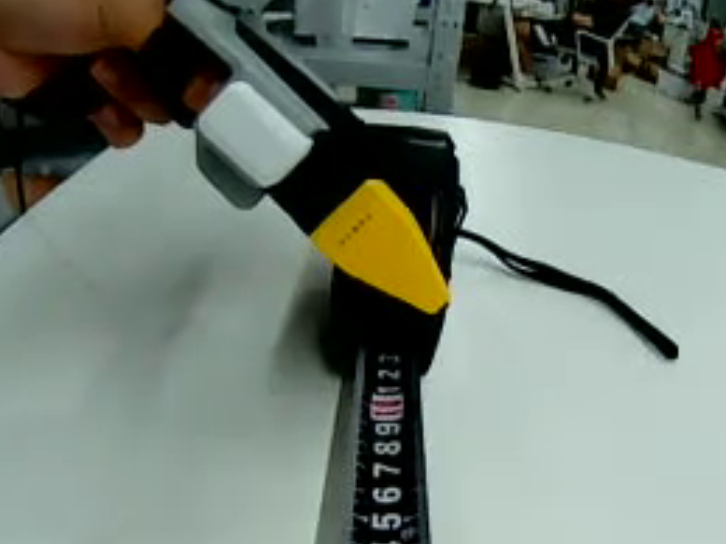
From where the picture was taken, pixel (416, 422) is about 181 millimetres away.
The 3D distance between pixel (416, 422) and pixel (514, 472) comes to 48 millimetres.
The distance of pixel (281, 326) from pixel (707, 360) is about 213 millimetres.
